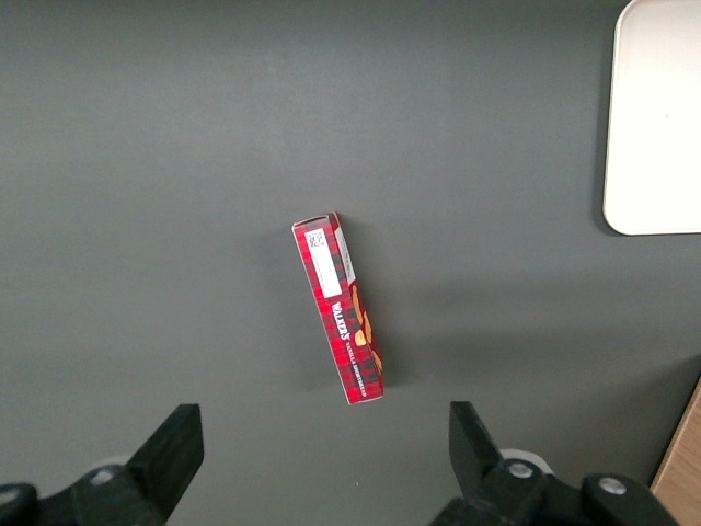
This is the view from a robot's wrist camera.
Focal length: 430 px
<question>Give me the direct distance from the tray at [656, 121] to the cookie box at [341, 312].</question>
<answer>~42.8 centimeters.</answer>
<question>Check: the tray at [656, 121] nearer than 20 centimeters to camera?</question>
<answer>No.</answer>
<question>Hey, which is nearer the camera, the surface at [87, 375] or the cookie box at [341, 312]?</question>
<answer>The cookie box at [341, 312].</answer>
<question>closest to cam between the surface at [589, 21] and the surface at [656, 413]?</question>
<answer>The surface at [589, 21].</answer>
